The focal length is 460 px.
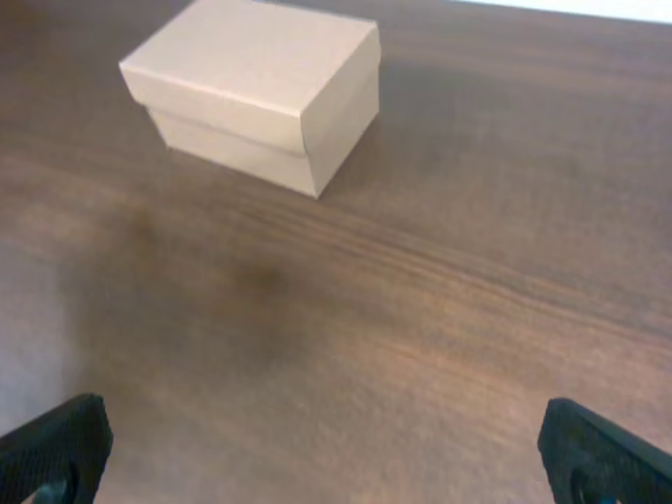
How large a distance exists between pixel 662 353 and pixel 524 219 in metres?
0.141

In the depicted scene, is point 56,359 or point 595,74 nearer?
point 56,359

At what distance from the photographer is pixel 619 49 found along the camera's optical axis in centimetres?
51.0

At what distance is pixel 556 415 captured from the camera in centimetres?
9.1

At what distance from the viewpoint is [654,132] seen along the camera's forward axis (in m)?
0.435

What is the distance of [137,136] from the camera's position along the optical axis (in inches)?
20.00

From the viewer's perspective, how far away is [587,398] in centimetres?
30.8

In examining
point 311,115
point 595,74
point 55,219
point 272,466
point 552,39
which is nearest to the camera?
point 272,466

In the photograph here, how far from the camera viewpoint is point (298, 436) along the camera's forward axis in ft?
1.024

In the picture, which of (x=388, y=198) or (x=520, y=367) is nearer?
(x=520, y=367)

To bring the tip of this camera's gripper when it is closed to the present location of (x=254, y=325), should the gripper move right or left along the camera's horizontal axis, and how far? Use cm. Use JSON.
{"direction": "left", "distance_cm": 6.3}

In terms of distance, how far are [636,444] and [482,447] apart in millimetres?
250

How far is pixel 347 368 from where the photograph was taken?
0.336 metres

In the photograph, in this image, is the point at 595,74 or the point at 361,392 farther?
the point at 595,74

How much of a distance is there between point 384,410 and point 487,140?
0.283 metres

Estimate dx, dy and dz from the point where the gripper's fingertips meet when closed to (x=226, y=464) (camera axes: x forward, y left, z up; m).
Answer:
(0.212, 0.073, -0.110)

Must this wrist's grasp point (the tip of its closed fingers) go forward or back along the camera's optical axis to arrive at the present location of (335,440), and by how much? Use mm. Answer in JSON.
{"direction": "forward", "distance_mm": 214}

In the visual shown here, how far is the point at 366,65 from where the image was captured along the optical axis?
41.3 centimetres

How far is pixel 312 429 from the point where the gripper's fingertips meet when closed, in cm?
23.7

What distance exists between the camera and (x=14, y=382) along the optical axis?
0.354 meters

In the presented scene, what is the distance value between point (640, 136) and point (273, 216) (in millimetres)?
357

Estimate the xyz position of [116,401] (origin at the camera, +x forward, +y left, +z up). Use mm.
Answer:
(338, 166, -113)

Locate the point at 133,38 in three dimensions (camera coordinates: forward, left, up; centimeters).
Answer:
(62.9, 28.6, 30.2)

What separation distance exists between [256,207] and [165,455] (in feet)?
0.732

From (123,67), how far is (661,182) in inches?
19.34

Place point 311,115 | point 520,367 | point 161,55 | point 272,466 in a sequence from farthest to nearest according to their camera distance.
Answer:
point 161,55, point 311,115, point 520,367, point 272,466

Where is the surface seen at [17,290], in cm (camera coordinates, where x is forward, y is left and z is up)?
(40.5, 29.1, -3.5)
